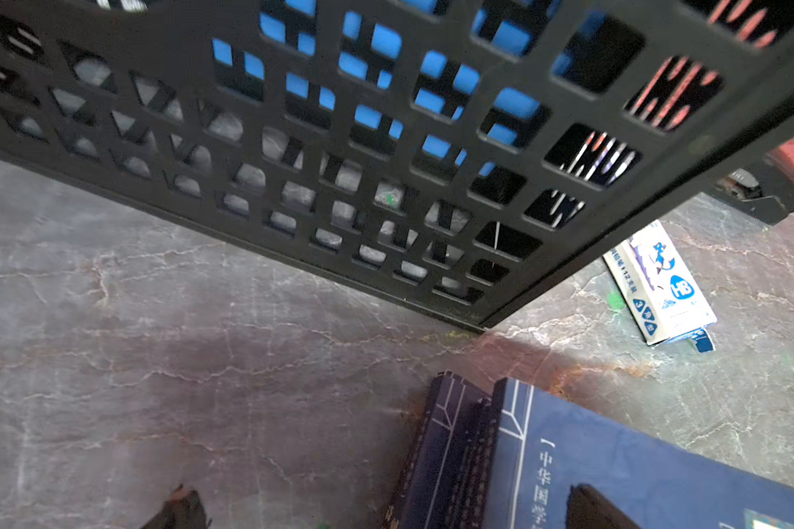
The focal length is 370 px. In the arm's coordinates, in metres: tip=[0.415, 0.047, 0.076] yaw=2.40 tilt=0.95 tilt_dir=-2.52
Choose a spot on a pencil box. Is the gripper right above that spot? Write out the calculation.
Pencil box: pixel (660, 283)
Where the gripper would land: (342, 499)
Error right in the image ~ 0.197 m
Error up in the image ~ 0.114 m
Image right, in the arm's axes = (cos(yaw), sin(yaw)) = (cos(2.40), sin(2.40)) = (-0.737, 0.675)
Image up, in the arm's axes = (-sin(yaw), cos(yaw)) = (-0.675, -0.737)
Move = error right * image right + error up * image up = 0.197 * (-0.737, 0.675) + 0.114 * (-0.675, -0.737) = (-0.222, 0.049) m
Target = tip + move = (0.415, 0.047) + (-0.222, 0.049) = (0.193, 0.096) m
Length of the move = sqrt((-0.222)**2 + 0.049**2) = 0.227 m
Lined up (within 0.02 m)? 0.227 >= 0.02, so no
